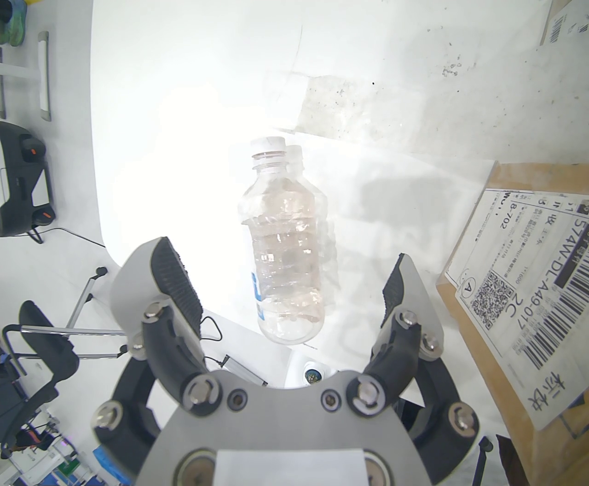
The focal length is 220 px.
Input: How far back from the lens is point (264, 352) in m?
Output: 1.151
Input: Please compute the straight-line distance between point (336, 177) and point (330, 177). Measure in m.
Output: 0.005
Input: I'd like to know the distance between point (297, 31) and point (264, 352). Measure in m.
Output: 1.236
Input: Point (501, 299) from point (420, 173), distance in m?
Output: 0.110
